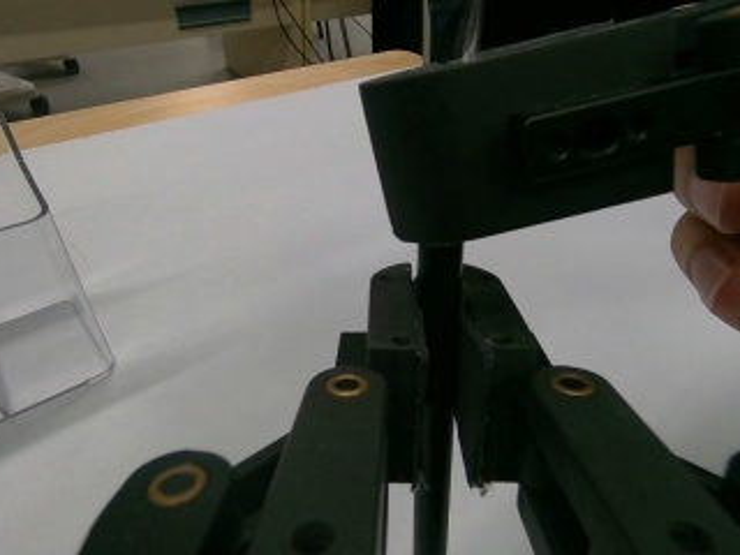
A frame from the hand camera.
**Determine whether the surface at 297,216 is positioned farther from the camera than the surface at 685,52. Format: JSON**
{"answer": true}

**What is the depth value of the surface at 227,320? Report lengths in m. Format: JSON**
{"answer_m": 0.252}

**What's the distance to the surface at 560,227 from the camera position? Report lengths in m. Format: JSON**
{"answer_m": 0.331}

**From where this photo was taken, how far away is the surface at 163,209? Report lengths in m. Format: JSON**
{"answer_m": 0.316}

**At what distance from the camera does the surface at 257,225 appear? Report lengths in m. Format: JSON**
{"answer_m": 0.310}

